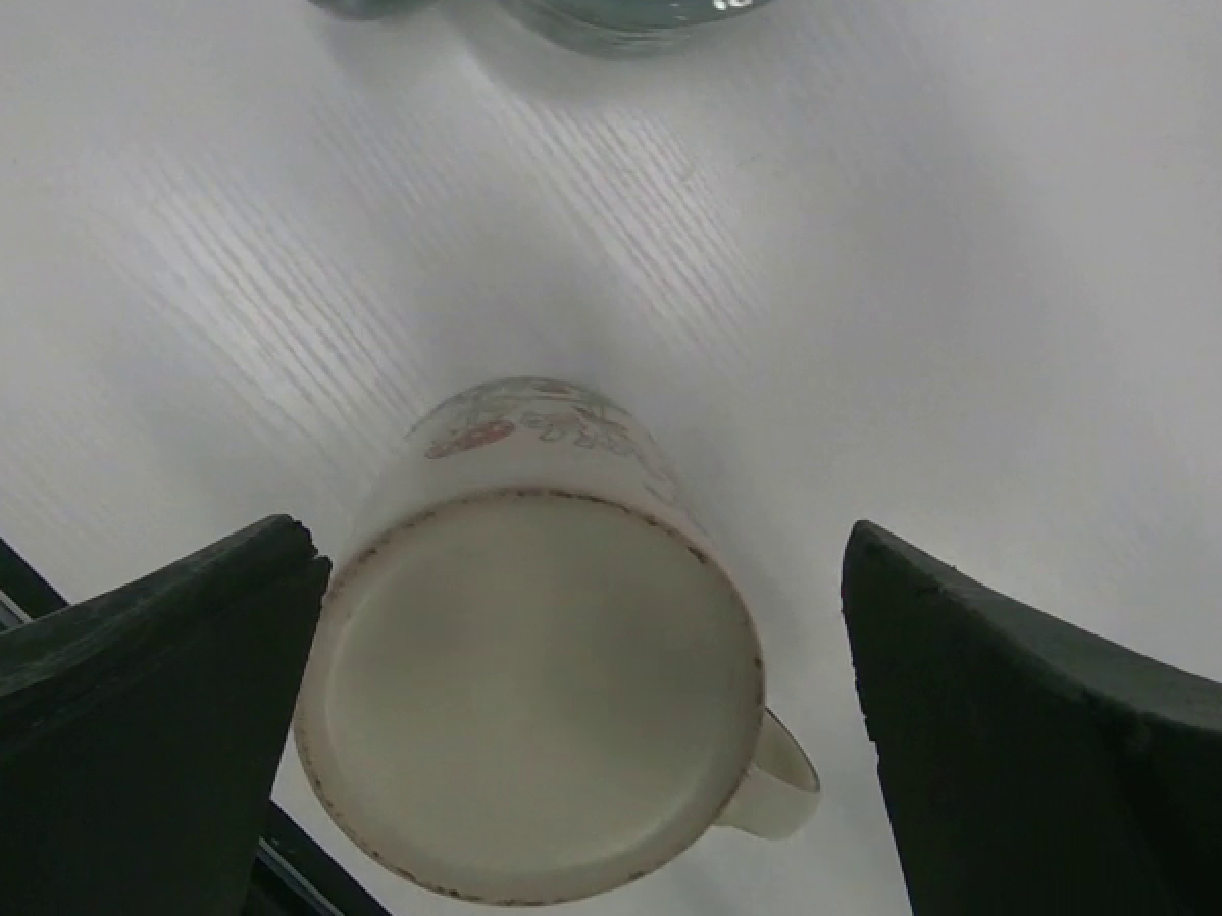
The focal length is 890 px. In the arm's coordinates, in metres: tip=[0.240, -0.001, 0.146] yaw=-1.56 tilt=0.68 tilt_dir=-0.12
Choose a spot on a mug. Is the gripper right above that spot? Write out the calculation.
Mug: at (535, 727)
Spot straight below the gripper: (566, 486)
Error right in the picture ≈ -0.008 m
Error up in the picture ≈ -0.053 m
Picture right, in the arm's axes = (cos(yaw), sin(yaw)) = (cos(-1.56), sin(-1.56)) = (0.011, -1.000)
Picture up, in the arm's axes = (-sin(yaw), cos(yaw)) = (1.000, 0.011)
Move = error right × picture right + error up × picture up = -0.008 × (0.011, -1.000) + (-0.053) × (1.000, 0.011) = (-0.053, 0.007) m
New position = tip + move = (0.240, -0.001) + (-0.053, 0.007) = (0.187, 0.006) m
Distance to move = √((-0.053)² + 0.007²) = 0.053 m
Lined up (within 0.02 m)? 0.053 ≥ 0.02, so no
